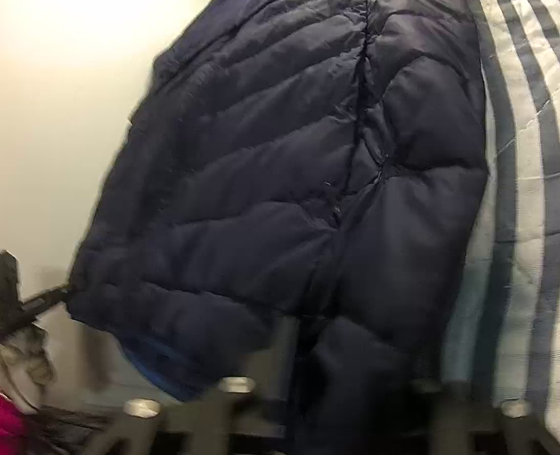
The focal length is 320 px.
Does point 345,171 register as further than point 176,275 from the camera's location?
No

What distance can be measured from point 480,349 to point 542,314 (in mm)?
27

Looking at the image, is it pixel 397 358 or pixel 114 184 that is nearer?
pixel 397 358

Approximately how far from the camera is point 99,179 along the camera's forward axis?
0.584 m

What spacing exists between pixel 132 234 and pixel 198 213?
0.402ft

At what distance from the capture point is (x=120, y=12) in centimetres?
55.3

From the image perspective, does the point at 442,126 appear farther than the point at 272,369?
Yes

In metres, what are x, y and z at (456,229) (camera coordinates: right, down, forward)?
(0.056, 0.000, 0.090)

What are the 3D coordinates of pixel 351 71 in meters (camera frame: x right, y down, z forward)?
(0.038, -0.089, 0.162)

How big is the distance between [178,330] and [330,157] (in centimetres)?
13.3

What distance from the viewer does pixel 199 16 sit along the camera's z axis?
1.861ft

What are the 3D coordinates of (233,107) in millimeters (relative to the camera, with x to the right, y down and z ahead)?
(-40, -99, 247)

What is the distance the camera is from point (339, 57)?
175 millimetres

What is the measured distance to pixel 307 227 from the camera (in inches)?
5.74

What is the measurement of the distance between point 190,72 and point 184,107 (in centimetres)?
11.1

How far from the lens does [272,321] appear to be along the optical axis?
142 millimetres

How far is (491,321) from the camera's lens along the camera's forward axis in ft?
0.307

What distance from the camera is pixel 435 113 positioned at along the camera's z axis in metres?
0.110

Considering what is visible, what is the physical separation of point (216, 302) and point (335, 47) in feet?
0.569

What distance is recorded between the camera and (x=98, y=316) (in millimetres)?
284

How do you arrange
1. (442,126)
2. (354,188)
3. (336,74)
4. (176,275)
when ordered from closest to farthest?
(442,126), (354,188), (336,74), (176,275)

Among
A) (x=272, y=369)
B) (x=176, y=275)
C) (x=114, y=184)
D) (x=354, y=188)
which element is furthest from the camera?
(x=114, y=184)

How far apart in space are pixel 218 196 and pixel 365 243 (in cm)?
13.1
